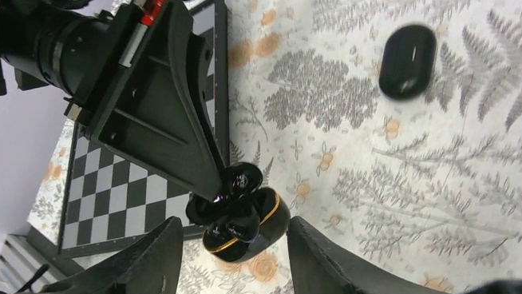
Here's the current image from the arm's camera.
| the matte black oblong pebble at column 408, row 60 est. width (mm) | 39 |
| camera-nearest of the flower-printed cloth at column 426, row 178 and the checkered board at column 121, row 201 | flower-printed cloth |
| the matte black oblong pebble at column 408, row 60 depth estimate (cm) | 28 |
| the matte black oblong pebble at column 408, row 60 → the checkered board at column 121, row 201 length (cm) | 36 |
